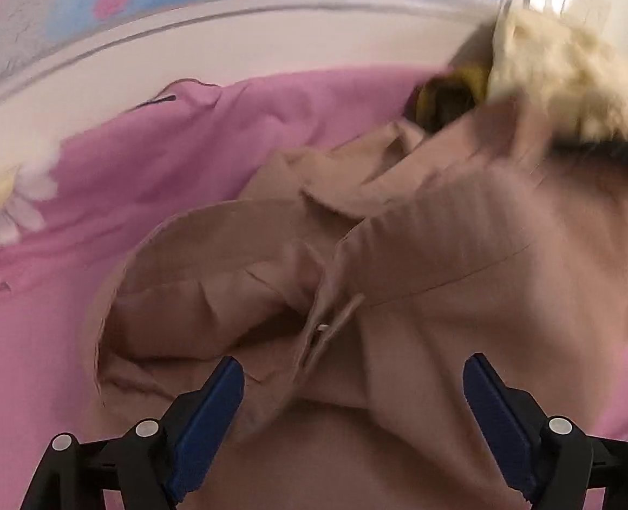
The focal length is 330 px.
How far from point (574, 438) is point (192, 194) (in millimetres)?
313

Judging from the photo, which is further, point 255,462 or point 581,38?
point 581,38

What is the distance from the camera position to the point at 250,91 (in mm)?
266

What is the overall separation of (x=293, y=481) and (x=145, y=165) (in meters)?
0.267

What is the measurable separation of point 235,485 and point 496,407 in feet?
0.409

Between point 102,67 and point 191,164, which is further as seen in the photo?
point 191,164

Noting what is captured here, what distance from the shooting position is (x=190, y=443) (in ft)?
0.229

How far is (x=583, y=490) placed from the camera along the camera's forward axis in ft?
0.123

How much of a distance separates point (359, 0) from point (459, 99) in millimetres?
136

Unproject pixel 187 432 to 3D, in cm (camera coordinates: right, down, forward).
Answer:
(-3.3, 4.3, 7.1)

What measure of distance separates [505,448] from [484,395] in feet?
0.066

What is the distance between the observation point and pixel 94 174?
0.816 ft

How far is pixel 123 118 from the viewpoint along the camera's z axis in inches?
9.28

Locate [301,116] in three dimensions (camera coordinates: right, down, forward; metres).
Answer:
(-0.014, -0.128, 0.293)

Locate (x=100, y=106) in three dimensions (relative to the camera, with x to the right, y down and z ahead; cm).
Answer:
(-18.4, -12.6, 22.3)

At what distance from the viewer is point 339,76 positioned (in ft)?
0.943

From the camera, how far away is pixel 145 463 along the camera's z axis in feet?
0.191

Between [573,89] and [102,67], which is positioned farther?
[573,89]

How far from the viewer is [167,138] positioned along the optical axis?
0.848ft

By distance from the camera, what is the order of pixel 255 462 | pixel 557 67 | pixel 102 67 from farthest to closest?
1. pixel 557 67
2. pixel 102 67
3. pixel 255 462

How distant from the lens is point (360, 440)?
0.145 metres

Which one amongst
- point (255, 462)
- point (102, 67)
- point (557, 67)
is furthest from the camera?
point (557, 67)

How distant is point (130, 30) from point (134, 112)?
0.073 m
